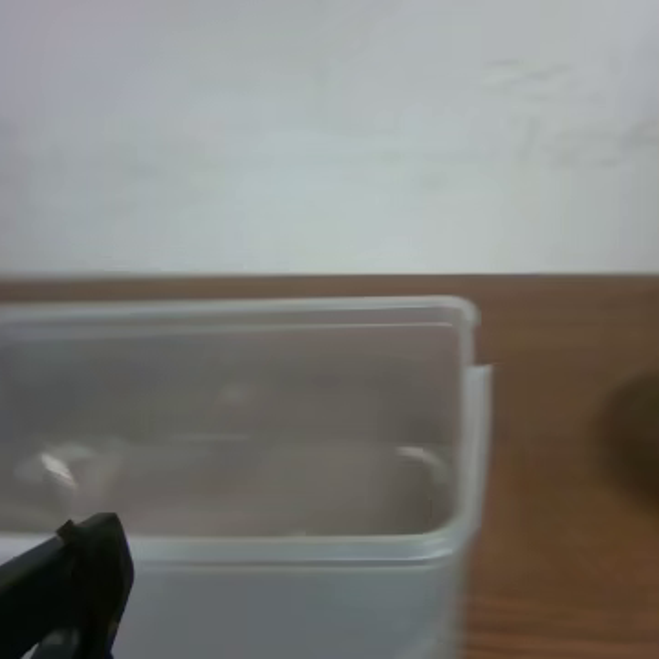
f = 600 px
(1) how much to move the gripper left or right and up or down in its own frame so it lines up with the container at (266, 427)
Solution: 10.2 cm to the left and 15.3 cm down
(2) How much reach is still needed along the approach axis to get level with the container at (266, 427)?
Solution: 25.8 cm
